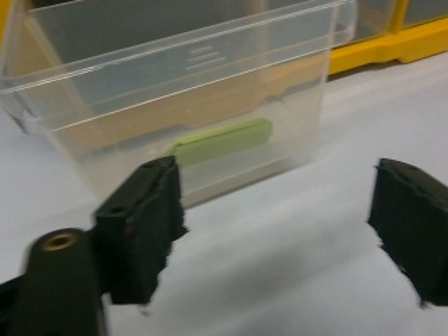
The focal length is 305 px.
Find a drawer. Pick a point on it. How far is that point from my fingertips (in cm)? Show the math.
Where the fingertips would meet: pixel (273, 188), depth ≈ 11.4 cm
Drawer: pixel (160, 90), depth ≈ 9.6 cm
Ahead = object depth - fingertip depth = 9.6 - 11.4 = -1.8 cm
Right of the fingertips ≈ -3.7 cm
Down from the fingertips ≈ -3.2 cm
Straight-line distance = √(ahead² + right² + down²) = √((-1.8)² + (-3.7)² + (-3.2)²) = 5.2 cm
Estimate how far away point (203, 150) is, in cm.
14.1
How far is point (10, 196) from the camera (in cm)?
19.1
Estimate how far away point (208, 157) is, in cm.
14.5
